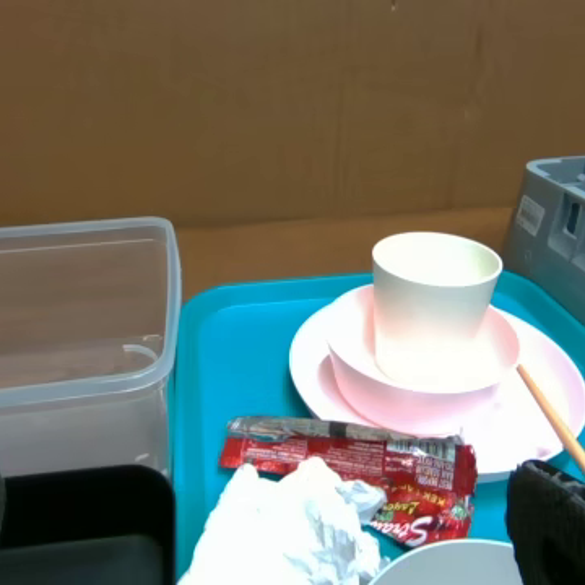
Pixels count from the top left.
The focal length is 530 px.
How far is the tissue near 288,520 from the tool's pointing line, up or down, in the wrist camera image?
4.5 inches down
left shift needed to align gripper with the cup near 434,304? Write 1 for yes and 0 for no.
0
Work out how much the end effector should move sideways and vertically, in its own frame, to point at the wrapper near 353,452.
1.9 inches right / 4.7 inches down
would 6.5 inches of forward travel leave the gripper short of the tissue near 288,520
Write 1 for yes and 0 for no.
0
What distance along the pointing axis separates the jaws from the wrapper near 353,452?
about 5.4 inches
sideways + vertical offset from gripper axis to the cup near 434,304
4.0 inches right / 2.6 inches down
